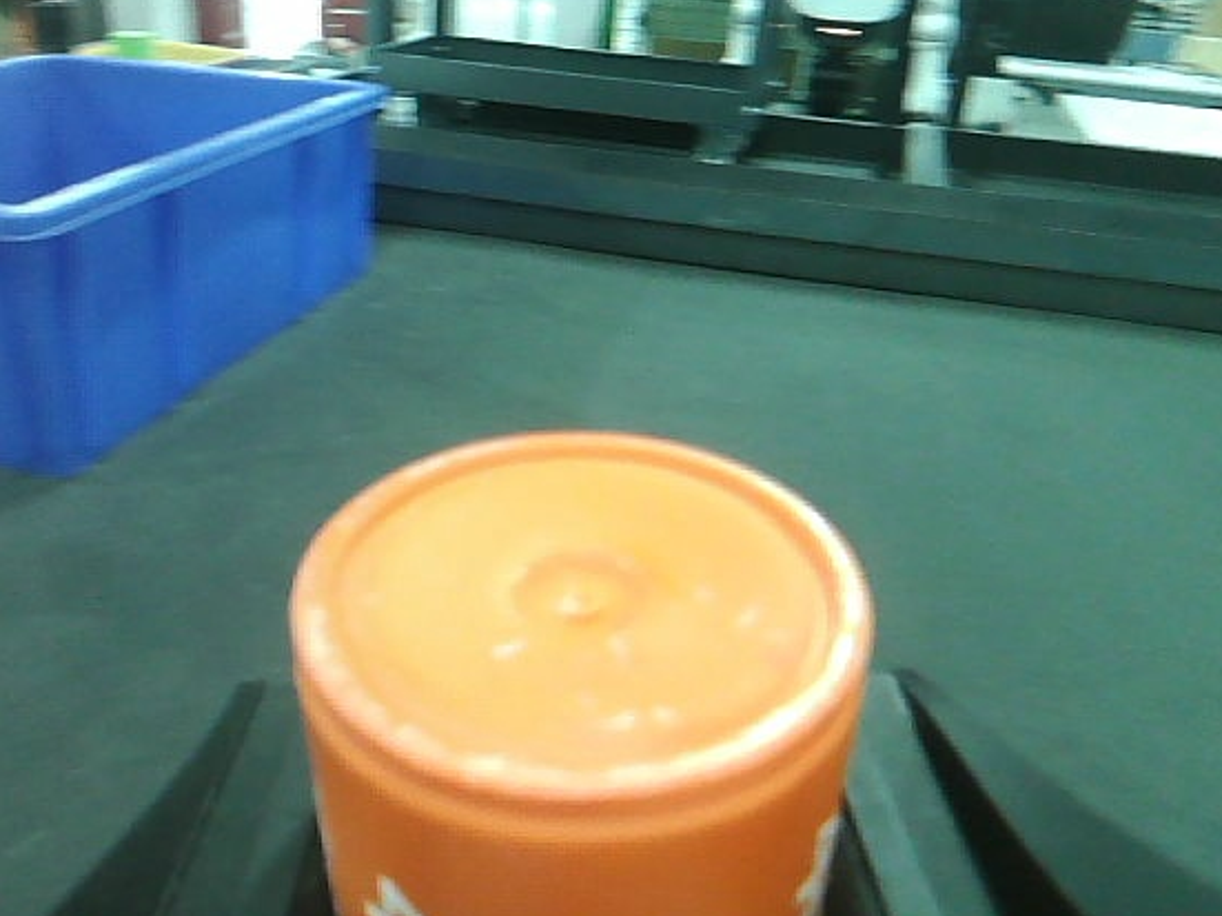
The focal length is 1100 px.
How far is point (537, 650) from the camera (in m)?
0.087
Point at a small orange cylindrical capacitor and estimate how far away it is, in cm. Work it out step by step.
Pixel: (584, 688)
Edges: (307, 725), (857, 725)
Apparent span = 857 - 307 = 550 px
Actual span ≈ 4.2 cm
Depth = focal length × actual span / apparent span = 1100 × 4.2 / 550 = 8.4 cm
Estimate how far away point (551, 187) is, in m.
1.169
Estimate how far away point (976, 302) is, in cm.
108.3
